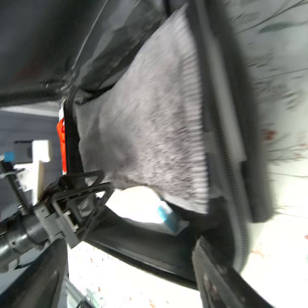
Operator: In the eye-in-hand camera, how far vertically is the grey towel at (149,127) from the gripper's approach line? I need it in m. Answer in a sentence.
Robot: In the wrist camera image, the vertical offset of the grey towel at (149,127) from the gripper's pointing line is 0.003 meters up.
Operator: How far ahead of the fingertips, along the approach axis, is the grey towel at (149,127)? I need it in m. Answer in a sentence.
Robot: In the pointing direction, the distance still to close between the jaws and the grey towel at (149,127) is 0.172 meters.
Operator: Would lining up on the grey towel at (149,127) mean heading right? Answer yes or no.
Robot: Yes.
